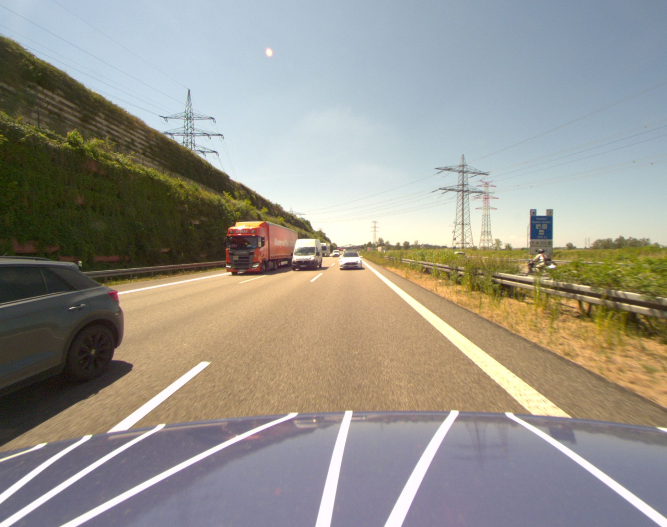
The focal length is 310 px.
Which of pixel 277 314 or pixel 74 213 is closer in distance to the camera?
pixel 277 314

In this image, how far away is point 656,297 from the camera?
13.7ft

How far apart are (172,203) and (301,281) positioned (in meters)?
19.8

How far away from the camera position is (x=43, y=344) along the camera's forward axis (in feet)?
11.3

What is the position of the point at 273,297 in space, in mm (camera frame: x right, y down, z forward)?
(-2149, 1245, 11695)

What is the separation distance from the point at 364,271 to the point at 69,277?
20.8 metres

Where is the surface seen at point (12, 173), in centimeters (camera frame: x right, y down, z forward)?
(-1611, -453, 1653)

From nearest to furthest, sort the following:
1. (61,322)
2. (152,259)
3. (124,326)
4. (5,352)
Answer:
(5,352)
(61,322)
(124,326)
(152,259)

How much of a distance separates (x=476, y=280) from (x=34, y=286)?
35.5ft

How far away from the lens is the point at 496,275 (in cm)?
910

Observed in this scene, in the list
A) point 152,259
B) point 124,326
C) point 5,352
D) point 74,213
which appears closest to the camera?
point 5,352

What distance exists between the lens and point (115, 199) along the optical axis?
23362mm

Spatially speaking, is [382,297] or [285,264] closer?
[382,297]

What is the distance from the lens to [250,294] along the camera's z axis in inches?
497

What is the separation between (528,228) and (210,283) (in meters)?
40.9

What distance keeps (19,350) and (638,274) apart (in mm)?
7907

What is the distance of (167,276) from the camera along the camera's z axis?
24.8 metres

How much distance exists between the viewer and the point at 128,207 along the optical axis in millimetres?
24564

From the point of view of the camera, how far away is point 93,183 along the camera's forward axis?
2169cm

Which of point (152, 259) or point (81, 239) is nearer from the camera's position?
point (81, 239)

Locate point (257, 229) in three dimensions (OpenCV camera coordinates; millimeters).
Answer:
(-5433, -2512, 22873)

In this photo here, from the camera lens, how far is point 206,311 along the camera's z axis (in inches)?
366

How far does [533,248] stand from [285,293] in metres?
40.0
